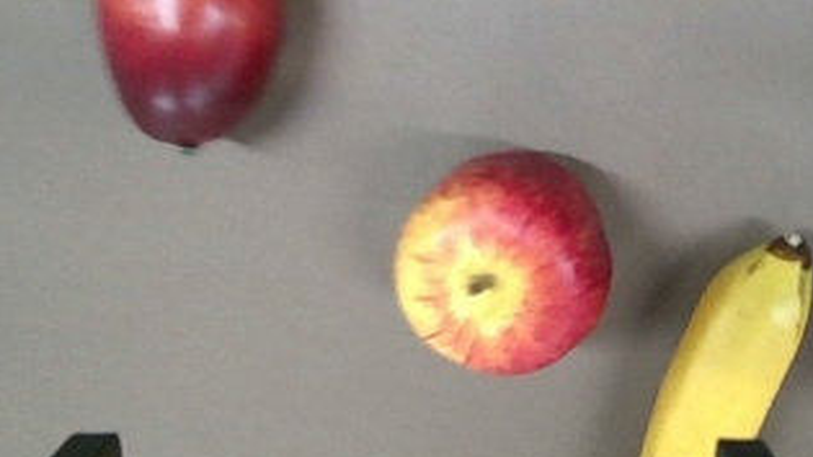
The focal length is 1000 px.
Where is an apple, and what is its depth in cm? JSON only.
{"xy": [504, 249], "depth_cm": 31.6}
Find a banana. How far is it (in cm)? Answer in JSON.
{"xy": [739, 344], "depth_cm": 33.4}
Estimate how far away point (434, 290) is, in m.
0.322
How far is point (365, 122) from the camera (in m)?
0.392
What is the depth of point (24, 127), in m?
0.425
